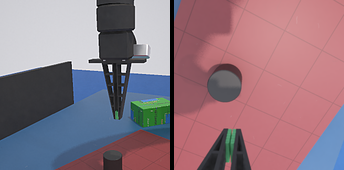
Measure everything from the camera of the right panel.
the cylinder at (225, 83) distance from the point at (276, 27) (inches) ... 3.6
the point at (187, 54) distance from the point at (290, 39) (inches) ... 5.0
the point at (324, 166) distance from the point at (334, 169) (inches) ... 44.2
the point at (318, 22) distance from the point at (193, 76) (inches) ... 6.6
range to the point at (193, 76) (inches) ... 8.6
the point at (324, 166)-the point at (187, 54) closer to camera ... point at (187, 54)
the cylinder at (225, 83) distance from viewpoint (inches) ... 7.4
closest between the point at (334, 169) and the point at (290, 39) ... point at (290, 39)
